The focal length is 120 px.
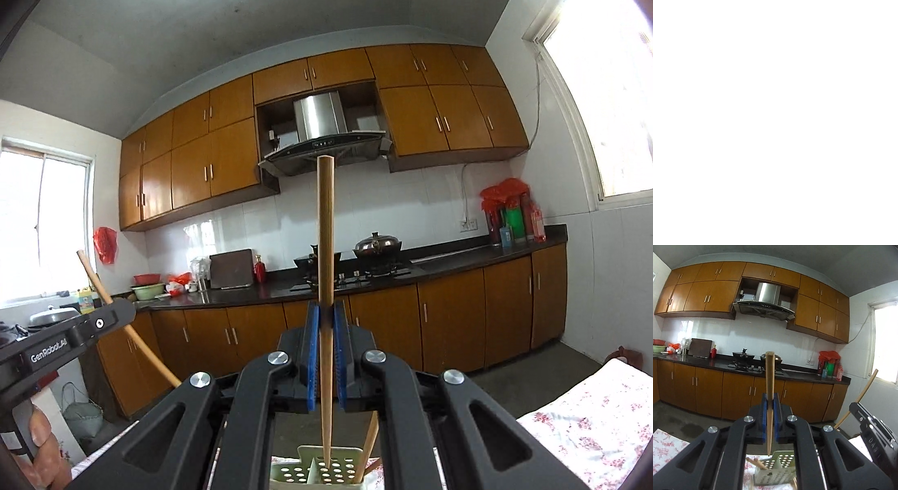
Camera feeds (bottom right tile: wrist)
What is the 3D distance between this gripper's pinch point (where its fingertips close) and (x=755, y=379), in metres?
1.19

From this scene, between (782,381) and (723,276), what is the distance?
1704mm

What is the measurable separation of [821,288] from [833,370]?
1413 millimetres

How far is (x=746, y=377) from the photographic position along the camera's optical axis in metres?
1.27

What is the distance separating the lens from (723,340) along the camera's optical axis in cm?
165.3

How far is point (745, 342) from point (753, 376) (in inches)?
27.09

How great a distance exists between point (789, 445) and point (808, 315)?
1.72 meters

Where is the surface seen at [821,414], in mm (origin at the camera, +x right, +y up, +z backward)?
(714, -722, -1582)

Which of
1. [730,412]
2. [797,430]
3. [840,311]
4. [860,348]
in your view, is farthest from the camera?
[840,311]

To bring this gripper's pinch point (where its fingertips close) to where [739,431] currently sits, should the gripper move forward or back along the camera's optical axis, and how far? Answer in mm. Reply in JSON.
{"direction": "back", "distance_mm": 71}

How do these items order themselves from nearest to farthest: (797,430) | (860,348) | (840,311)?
(797,430), (860,348), (840,311)

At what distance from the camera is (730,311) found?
4.268 ft

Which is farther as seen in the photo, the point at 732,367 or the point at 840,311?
the point at 840,311

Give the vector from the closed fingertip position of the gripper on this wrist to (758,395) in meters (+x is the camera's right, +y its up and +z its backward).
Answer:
(-0.199, -0.292, -1.196)

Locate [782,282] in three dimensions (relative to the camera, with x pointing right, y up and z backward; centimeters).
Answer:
(12.5, 124.0, -135.1)

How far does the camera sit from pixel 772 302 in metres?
1.43

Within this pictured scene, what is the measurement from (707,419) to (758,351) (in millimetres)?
1258

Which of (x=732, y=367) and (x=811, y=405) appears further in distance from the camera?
(x=811, y=405)

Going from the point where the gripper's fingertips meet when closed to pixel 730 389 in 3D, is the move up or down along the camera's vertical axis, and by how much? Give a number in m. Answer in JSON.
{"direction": "down", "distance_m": 0.216}

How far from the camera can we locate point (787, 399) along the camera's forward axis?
4.640 feet

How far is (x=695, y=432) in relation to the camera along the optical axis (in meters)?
0.92

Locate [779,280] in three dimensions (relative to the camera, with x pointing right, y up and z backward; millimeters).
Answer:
(76, 1264, -1338)

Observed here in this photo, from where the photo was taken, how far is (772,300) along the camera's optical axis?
1425 mm

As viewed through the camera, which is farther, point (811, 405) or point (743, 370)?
point (811, 405)

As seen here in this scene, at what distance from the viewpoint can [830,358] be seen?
5.955ft

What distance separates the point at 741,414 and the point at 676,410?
99.2 centimetres

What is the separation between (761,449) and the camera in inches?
38.72
